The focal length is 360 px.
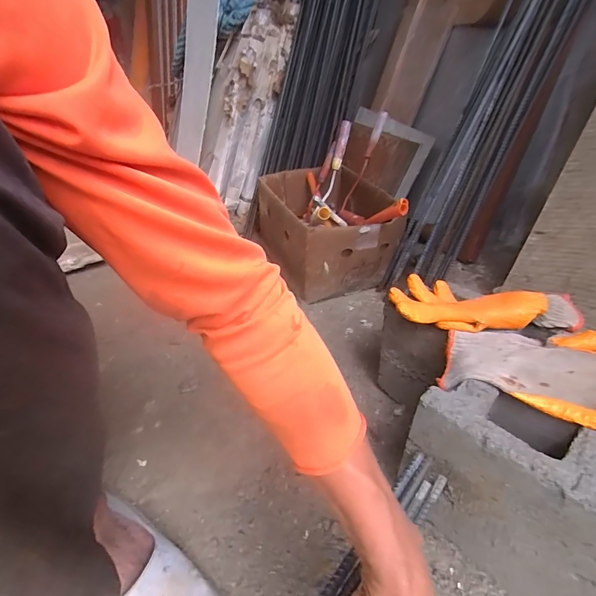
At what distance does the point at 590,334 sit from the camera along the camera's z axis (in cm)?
44.4

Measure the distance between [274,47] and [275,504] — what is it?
3.290 ft

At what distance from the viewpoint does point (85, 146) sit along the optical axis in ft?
0.455

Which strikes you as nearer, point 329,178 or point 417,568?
point 417,568

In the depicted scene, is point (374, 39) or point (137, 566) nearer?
point (137, 566)

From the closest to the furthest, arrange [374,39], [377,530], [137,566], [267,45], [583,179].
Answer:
[377,530] < [137,566] < [583,179] < [267,45] < [374,39]

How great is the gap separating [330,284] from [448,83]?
0.559 metres

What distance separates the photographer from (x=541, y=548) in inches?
14.55

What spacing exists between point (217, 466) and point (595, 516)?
0.427 meters

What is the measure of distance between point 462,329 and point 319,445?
293 mm

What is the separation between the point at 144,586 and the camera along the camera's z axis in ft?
1.176

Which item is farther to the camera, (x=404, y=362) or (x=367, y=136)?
(x=367, y=136)

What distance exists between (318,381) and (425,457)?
0.801 feet

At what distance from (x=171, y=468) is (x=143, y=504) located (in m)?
0.053

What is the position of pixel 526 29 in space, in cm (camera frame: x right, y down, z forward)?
(38.3, -45.2, 60.7)

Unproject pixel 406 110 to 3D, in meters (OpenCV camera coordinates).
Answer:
(0.290, -0.504, 0.959)

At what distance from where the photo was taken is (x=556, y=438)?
0.408m

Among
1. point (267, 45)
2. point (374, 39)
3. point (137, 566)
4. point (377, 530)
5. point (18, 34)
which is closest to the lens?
point (18, 34)

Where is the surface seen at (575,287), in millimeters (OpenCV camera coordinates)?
(484, -21, 652)

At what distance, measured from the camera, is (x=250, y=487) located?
520 millimetres

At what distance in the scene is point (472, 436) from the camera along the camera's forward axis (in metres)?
0.379

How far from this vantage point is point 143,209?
17.4 cm

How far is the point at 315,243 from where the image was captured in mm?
726
